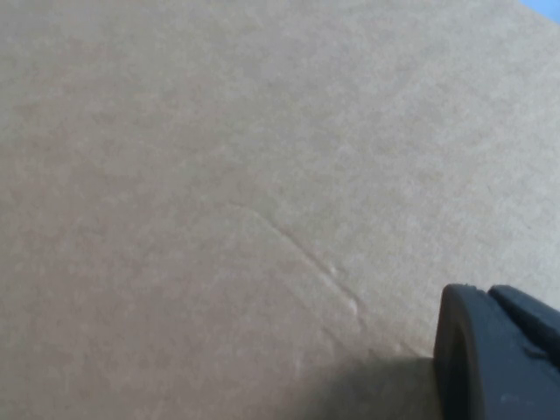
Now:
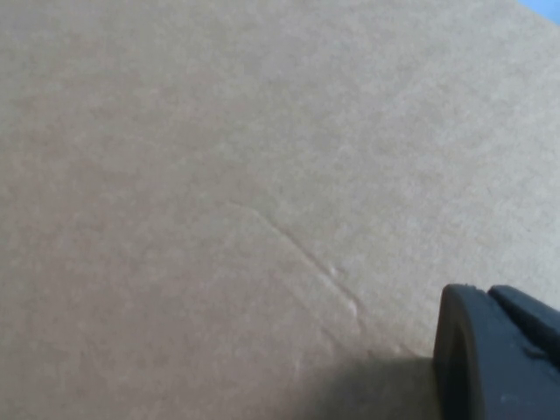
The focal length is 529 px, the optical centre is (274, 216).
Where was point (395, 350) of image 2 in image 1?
[396, 348]
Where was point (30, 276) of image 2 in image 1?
[33, 280]
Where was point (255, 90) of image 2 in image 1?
[254, 92]
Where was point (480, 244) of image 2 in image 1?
[481, 242]
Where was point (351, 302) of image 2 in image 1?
[351, 301]
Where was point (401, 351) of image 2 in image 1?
[401, 349]
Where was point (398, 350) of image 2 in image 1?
[399, 348]
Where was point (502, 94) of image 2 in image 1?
[502, 92]
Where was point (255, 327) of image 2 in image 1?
[256, 327]
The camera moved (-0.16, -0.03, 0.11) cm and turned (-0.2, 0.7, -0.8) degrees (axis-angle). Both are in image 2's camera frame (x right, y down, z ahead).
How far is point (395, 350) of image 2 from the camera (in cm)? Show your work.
Match in image 1: (396, 348)
Lens distortion: small
With the camera's turn undone = (396, 348) rotated by (0.2, -0.7, 0.8) degrees = (387, 347)
Shift in x = 387 - 395 = -8 px, too small to triangulate
Depth by eye: about 12.5 cm
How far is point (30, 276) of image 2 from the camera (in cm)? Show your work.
Match in image 1: (33, 280)
Lens distortion: small
With the camera's turn undone = (33, 280) rotated by (0.2, -0.7, 0.8) degrees = (24, 275)
Shift in x = 24 - 30 = -6 px, too small to triangulate
Depth by eye: about 12.2 cm
